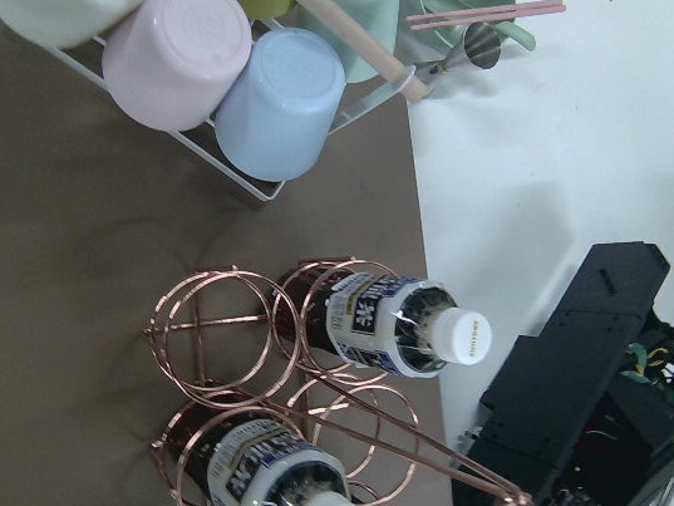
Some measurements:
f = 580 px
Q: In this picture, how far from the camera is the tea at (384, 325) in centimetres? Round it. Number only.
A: 33
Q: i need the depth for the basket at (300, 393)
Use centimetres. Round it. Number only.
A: 48
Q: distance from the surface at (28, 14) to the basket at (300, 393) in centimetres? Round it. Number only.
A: 32
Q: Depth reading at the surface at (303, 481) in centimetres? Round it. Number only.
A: 30
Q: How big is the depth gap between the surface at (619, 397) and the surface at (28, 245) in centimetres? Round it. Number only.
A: 16
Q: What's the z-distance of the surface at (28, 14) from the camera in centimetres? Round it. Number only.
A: 34
